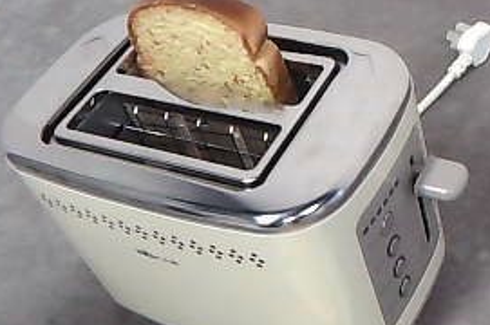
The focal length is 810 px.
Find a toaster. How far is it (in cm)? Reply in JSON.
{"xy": [272, 232], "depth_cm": 41.7}
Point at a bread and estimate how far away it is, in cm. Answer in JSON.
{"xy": [199, 38], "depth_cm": 48.8}
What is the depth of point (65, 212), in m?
0.508
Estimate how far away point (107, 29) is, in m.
0.550
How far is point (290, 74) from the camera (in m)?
0.497
